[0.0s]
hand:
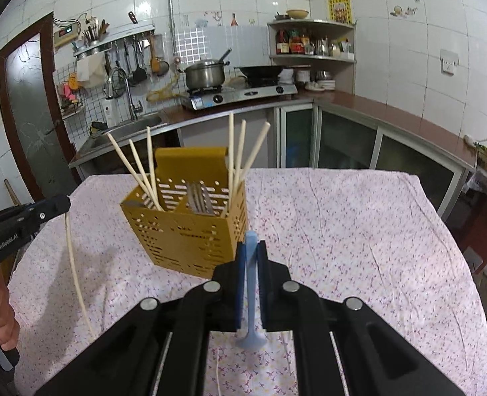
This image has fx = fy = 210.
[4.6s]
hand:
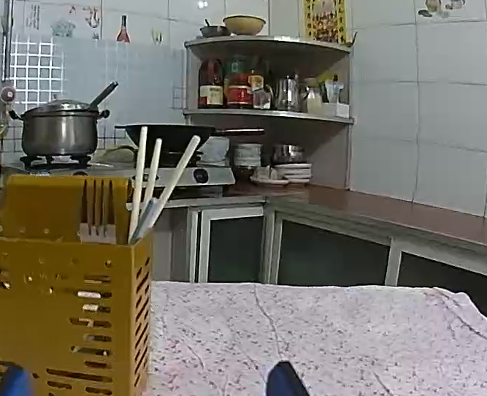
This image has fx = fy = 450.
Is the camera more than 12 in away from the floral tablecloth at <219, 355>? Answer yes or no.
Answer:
Yes.
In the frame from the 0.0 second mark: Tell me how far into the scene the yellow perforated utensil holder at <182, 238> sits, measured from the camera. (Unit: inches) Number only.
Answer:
9.4
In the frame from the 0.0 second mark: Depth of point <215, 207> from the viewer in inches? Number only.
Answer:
11.7
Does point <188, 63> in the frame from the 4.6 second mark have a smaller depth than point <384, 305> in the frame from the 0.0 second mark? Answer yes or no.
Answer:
No.
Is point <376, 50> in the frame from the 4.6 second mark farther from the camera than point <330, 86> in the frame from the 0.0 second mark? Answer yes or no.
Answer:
Yes.
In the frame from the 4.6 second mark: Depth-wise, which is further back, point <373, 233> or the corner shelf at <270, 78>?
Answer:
corner shelf at <270, 78>
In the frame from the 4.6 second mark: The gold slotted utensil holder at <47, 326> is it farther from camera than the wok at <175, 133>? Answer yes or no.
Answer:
No.
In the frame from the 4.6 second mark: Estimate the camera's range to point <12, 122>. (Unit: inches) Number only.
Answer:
59.8
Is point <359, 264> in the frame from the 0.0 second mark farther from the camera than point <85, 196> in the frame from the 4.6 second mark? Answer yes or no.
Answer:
No.
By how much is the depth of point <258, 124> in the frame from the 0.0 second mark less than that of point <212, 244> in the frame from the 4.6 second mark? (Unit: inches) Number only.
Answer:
9.7
